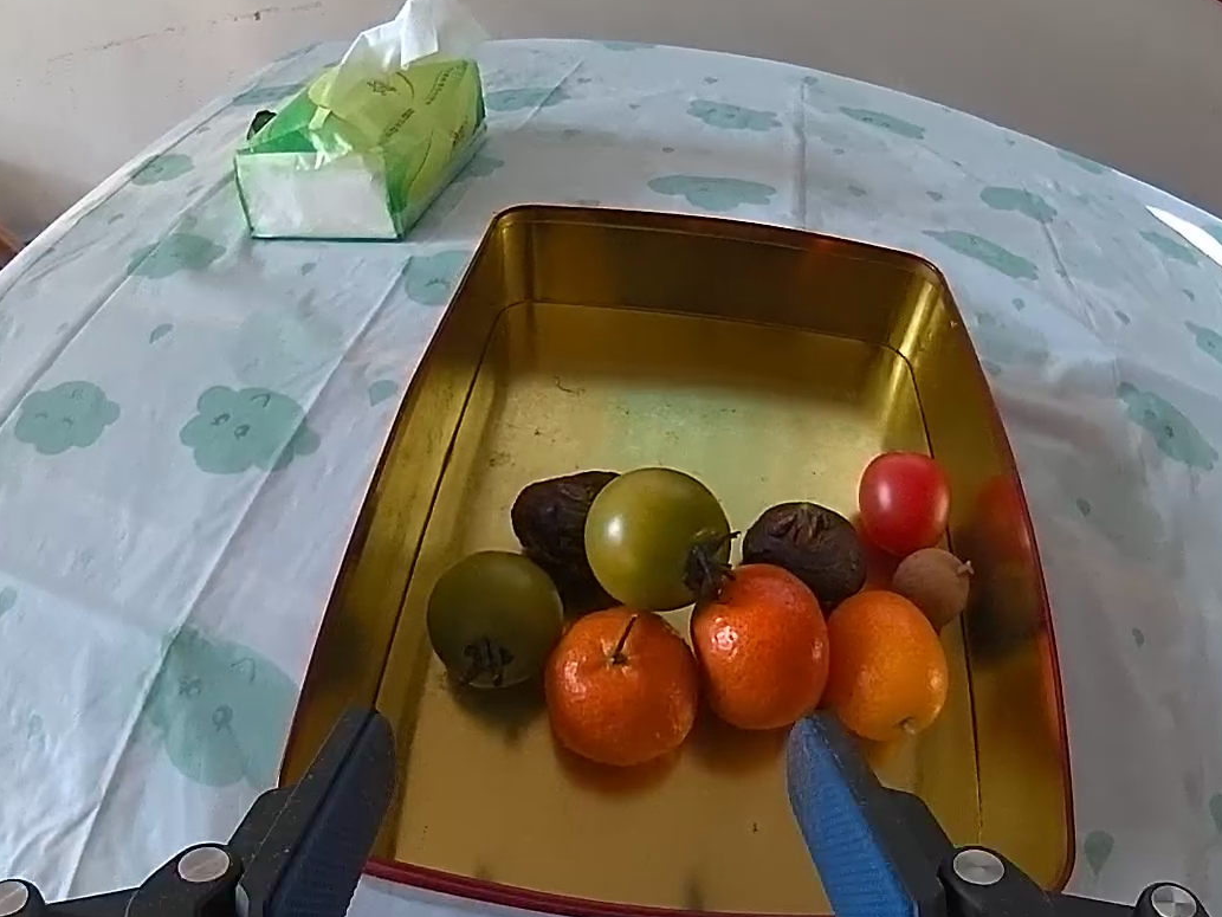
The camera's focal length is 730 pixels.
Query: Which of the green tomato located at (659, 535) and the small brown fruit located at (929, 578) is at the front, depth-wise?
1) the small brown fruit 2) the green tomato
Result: 2
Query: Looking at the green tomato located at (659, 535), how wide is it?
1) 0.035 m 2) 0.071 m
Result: 1
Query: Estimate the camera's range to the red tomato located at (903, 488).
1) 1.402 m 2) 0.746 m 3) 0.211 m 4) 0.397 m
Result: 3
